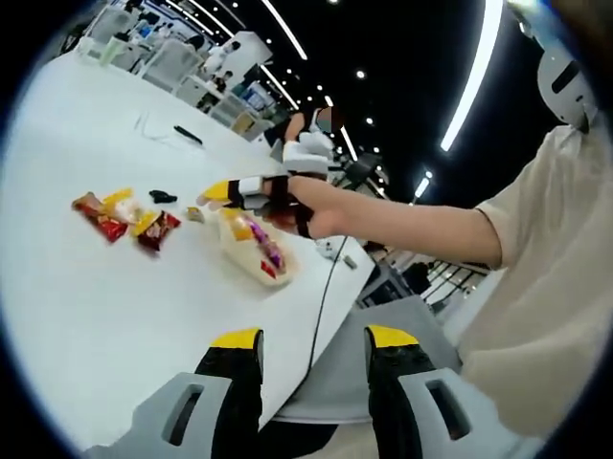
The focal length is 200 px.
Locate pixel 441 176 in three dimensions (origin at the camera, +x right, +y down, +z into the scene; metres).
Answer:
(2.705, -1.195, 3.459)

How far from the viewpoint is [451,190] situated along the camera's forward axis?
3439mm

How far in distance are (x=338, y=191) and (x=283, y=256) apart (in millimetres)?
245

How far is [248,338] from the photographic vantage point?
91mm

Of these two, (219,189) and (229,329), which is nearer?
(229,329)

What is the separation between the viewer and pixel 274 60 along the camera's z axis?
13.359ft

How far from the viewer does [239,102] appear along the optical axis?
8.371 feet

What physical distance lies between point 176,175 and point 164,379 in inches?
14.63

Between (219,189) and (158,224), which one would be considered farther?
(219,189)

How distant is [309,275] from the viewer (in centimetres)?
54.2

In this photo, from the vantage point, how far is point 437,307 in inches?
99.09

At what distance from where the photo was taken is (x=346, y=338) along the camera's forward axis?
1.417 ft

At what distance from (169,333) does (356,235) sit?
245mm

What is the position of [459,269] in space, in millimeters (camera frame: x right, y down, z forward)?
(4105, 966, 4452)

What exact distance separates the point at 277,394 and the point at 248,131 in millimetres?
4744

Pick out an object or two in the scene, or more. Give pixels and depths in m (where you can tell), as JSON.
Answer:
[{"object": "container", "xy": [251, 251], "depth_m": 0.388}, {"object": "table", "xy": [115, 325]}]

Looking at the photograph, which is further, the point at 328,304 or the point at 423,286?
the point at 423,286

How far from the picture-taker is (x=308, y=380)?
0.262 meters
